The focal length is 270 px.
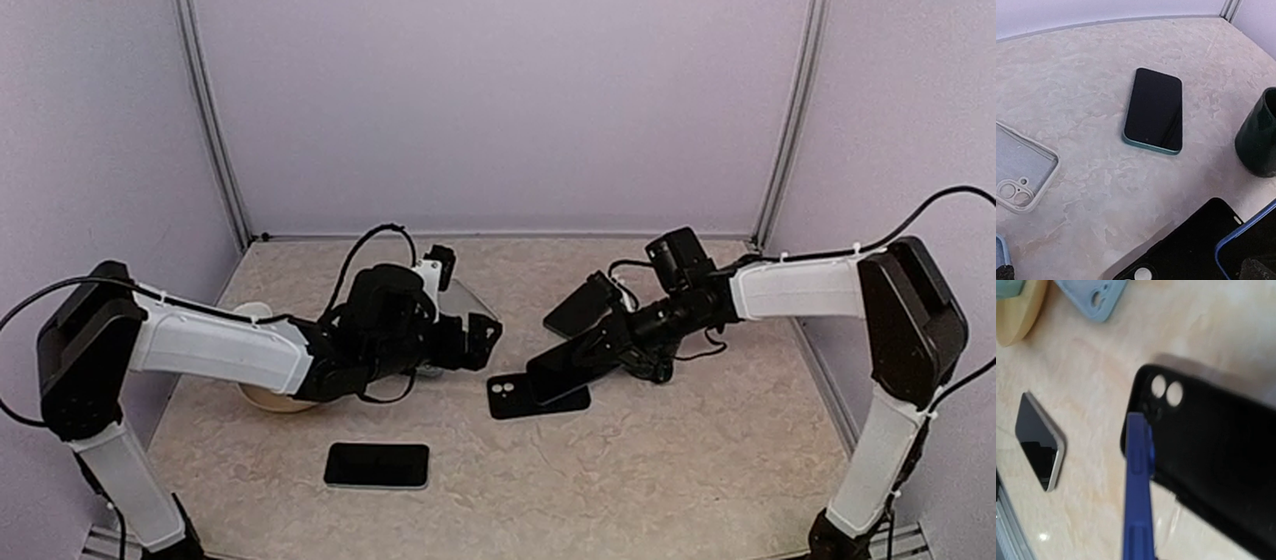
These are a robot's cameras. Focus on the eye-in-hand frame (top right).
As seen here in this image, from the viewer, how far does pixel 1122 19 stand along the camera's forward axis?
1.726 ft

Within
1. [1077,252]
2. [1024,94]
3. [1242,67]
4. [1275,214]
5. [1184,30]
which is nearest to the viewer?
[1275,214]

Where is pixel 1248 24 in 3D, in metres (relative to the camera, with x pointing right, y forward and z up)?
(0.321, 0.666, 0.329)

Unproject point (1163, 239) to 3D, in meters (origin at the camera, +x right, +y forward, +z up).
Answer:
(0.026, 0.233, -0.092)

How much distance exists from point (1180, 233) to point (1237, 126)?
197 mm

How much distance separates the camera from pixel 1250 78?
1.527 feet

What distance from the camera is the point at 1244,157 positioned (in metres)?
0.317

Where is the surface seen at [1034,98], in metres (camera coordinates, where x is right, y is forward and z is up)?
(-0.127, 0.314, 0.053)

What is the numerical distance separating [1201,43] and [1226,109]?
19.3cm

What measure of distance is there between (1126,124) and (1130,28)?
25.8 centimetres

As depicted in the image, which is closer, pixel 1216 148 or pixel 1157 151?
pixel 1157 151

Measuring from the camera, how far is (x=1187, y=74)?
419 mm

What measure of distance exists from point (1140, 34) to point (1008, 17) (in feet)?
0.790

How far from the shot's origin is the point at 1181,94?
14.49 inches

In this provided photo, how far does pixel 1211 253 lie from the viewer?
0.235m

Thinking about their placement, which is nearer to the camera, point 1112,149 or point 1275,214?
point 1275,214

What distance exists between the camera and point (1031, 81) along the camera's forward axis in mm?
332

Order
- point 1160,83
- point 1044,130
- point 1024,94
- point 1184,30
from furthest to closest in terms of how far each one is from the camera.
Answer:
point 1184,30 > point 1160,83 > point 1024,94 > point 1044,130

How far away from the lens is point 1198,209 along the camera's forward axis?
0.262 metres

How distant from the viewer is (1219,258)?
16.9 centimetres

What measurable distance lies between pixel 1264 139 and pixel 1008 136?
0.946 feet

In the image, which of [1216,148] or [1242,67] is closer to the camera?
[1216,148]

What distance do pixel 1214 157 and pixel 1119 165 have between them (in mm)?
121
